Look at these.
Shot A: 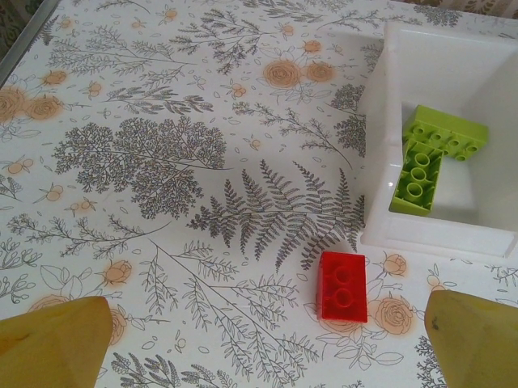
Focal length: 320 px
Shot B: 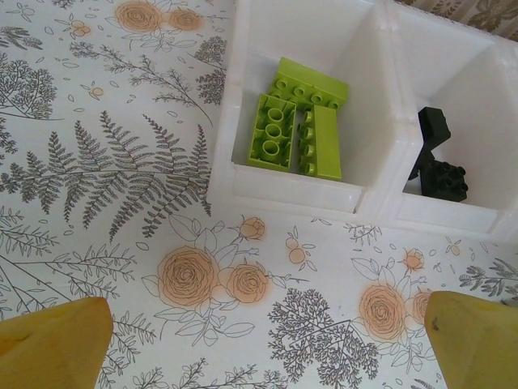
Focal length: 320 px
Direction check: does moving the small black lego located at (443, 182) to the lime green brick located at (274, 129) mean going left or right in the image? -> left
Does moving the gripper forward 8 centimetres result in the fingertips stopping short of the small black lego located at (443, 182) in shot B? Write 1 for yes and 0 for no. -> 1
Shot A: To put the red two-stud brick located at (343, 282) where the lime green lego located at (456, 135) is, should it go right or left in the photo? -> right
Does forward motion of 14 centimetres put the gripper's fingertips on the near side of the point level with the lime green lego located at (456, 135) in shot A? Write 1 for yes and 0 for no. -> 1
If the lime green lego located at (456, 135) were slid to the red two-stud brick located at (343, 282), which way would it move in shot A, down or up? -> down
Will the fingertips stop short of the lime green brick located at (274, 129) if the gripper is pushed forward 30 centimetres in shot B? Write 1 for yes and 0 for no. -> 0
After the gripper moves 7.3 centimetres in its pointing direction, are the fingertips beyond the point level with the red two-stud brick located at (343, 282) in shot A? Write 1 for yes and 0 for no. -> 0
